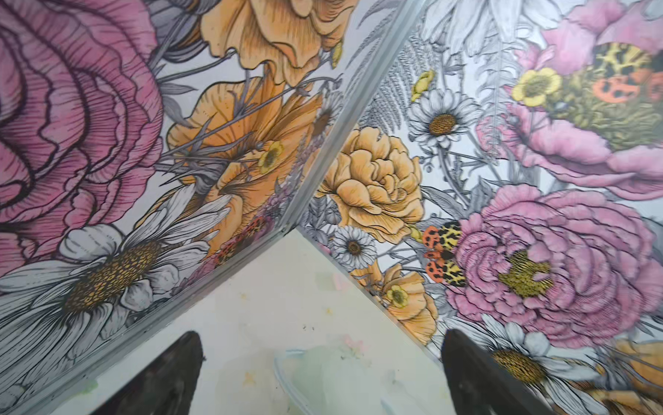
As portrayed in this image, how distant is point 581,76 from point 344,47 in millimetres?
390

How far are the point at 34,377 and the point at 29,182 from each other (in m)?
0.292

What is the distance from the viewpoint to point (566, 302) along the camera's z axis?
519 millimetres

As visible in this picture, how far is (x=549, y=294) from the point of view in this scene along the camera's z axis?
1.729ft

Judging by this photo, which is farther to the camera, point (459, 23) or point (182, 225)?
point (459, 23)

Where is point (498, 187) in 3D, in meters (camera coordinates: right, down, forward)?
(0.335, -0.038, 0.511)

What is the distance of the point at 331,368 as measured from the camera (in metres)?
0.494

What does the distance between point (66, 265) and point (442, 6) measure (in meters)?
0.650

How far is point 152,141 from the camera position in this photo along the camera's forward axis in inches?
8.73

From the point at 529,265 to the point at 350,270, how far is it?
414mm

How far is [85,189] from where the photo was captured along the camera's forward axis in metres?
0.199

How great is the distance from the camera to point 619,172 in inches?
17.04

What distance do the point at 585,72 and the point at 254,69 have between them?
1.709 feet

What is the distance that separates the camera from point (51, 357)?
0.298 m

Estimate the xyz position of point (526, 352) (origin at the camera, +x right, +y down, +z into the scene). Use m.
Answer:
(0.438, 0.305, 0.581)

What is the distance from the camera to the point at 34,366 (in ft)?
0.928

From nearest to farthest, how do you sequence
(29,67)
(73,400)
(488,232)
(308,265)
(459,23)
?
(29,67) → (73,400) → (459,23) → (488,232) → (308,265)

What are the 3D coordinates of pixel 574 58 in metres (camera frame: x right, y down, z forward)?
(0.394, -0.226, 0.414)

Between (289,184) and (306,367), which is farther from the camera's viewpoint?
(289,184)

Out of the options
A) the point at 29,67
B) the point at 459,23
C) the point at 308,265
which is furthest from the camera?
the point at 308,265

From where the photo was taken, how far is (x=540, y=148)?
0.466 meters

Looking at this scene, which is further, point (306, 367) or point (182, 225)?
point (306, 367)

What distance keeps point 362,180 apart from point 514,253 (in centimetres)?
35.4
